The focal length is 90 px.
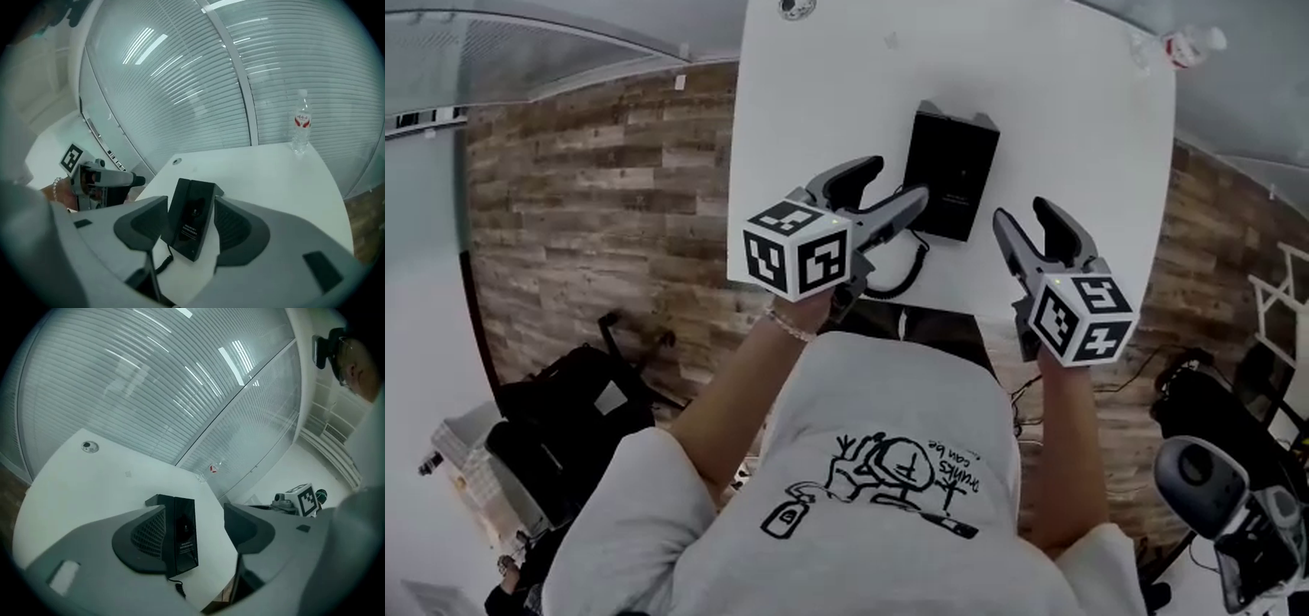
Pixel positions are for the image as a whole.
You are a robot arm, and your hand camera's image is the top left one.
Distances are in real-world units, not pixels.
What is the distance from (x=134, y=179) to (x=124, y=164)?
1538mm

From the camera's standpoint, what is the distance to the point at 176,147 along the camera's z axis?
2.314 ft

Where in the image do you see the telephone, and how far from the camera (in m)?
[193, 224], 0.195 m

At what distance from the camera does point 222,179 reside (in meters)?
0.348

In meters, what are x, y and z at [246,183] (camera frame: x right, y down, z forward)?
(0.184, 0.103, 0.286)

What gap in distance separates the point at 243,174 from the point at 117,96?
106.4cm

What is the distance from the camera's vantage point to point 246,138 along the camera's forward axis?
1.503 ft

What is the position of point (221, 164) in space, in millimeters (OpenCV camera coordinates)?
(130, 50, 416)

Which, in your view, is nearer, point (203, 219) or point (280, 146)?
point (203, 219)

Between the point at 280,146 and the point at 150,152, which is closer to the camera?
the point at 280,146

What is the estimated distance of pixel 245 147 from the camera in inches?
17.15

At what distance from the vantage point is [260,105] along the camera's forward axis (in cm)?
33.0

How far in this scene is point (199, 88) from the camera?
0.399m

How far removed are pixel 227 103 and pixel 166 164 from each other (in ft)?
1.680

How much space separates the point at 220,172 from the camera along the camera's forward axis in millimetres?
382

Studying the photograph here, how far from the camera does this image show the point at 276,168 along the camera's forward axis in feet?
0.885

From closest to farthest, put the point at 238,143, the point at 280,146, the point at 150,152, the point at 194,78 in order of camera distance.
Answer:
the point at 280,146 → the point at 194,78 → the point at 238,143 → the point at 150,152

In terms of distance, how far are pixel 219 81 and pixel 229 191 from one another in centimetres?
45.9
